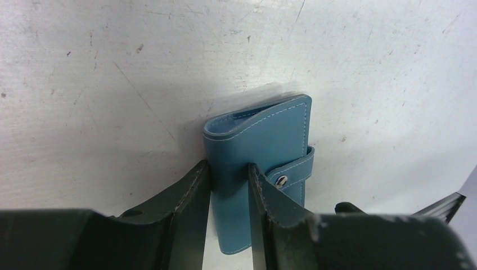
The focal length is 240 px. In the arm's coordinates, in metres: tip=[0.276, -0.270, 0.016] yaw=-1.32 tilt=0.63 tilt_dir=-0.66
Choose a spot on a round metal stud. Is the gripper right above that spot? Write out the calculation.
Round metal stud: pixel (282, 179)
Where the gripper would land: (228, 165)
Error right in the picture: about 0.033 m
Error up in the picture: about -0.016 m
Picture right, in the arm's axes = (cos(yaw), sin(yaw)) = (cos(-1.32), sin(-1.32)) = (0.248, -0.969)
Picture up, in the arm's axes = (-sin(yaw), cos(yaw)) = (0.969, 0.248)
Move = error right * picture right + error up * picture up = 0.033 * (0.248, -0.969) + (-0.016) * (0.969, 0.248) = (-0.007, -0.036) m
Target = tip + move = (0.276, -0.270) + (-0.007, -0.036) = (0.269, -0.306) m
Distance to move = sqrt((-0.007)^2 + (-0.036)^2) = 0.037 m
Lined up (within 0.02 m)? 0.037 >= 0.02, so no
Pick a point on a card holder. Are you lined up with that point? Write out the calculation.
Card holder: pixel (257, 135)
Where the gripper would land: (228, 165)
Error right in the picture: about 0.013 m
Error up in the picture: about 0.022 m
Picture right, in the arm's axes = (cos(yaw), sin(yaw)) = (cos(-1.32), sin(-1.32)) = (0.248, -0.969)
Picture up, in the arm's axes = (-sin(yaw), cos(yaw)) = (0.969, 0.248)
Move = error right * picture right + error up * picture up = 0.013 * (0.248, -0.969) + 0.022 * (0.969, 0.248) = (0.025, -0.007) m
Target = tip + move = (0.276, -0.270) + (0.025, -0.007) = (0.301, -0.277) m
Distance to move = sqrt(0.025^2 + (-0.007)^2) = 0.026 m
Lined up (within 0.02 m)? 0.026 >= 0.02, so no
